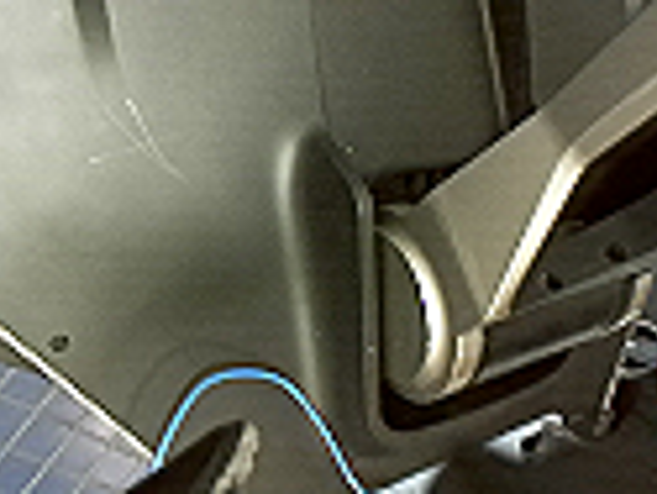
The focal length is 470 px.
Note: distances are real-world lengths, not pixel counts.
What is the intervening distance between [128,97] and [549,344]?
0.29 metres

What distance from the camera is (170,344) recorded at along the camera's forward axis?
0.891ft

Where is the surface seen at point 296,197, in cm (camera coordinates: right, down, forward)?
(-2.0, -3.1, 29.4)

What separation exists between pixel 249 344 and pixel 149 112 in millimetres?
149

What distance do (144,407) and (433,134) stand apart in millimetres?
291

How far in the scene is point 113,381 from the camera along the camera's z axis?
258 millimetres

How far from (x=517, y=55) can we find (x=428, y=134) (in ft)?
0.33

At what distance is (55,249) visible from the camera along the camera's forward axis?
24.2 cm

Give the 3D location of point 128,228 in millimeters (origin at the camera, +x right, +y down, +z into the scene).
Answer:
(-111, -10, 258)

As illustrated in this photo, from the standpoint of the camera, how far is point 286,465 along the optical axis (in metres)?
0.32

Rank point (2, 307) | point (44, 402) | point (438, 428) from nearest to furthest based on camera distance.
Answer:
point (2, 307)
point (438, 428)
point (44, 402)

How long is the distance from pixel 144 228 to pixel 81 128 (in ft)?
0.20

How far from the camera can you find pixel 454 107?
393 mm

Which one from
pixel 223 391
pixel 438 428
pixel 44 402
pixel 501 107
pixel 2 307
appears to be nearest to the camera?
pixel 2 307

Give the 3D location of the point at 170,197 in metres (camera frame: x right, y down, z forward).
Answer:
(-0.090, -0.028, 0.267)

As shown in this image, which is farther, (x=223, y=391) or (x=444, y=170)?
(x=444, y=170)

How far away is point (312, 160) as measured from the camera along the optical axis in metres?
0.29

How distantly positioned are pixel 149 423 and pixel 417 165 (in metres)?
0.27

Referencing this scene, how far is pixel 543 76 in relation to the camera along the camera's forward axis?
15.55 inches

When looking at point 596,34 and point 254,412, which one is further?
point 596,34

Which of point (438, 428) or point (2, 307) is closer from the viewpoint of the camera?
point (2, 307)

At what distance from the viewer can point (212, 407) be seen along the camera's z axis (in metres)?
0.29

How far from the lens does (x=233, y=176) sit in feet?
0.92
